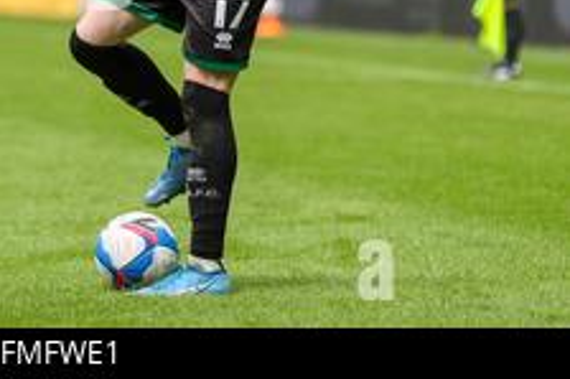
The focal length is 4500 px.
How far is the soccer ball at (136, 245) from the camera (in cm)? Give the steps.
Endpoints: (94, 250), (179, 250)
Real size ≈ 26.9 cm
Size in the image = 179 - 94 = 85 px
Distance from the camera = focal length × real size / size in the image = 4500 × 26.9 / 85 = 1424.1 cm
